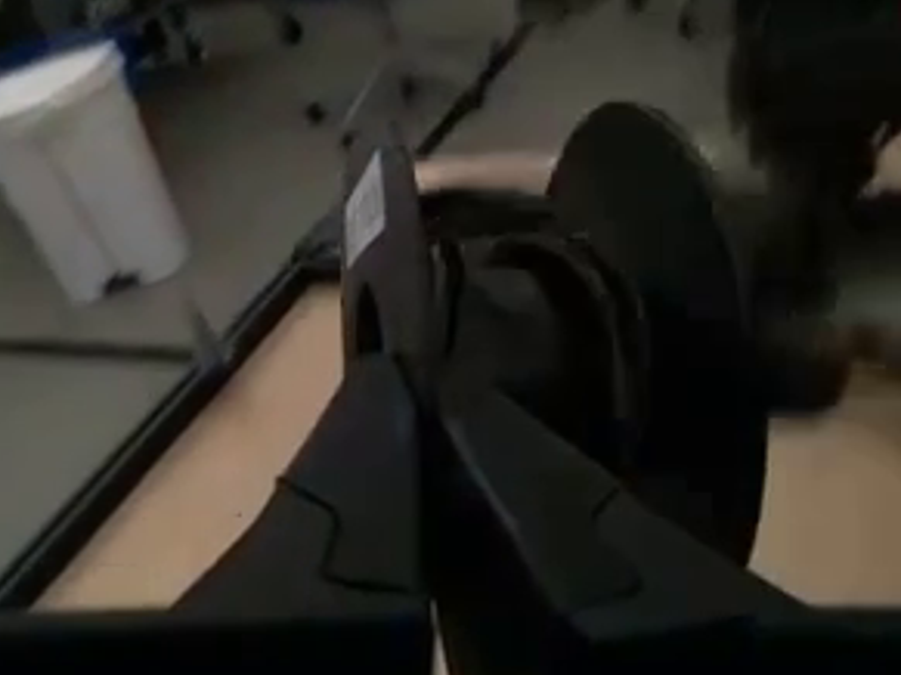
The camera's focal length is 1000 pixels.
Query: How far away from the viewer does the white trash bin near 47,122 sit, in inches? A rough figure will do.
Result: 98 in
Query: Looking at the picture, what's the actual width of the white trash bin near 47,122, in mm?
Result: 396 mm
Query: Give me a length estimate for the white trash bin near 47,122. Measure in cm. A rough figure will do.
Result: 65 cm
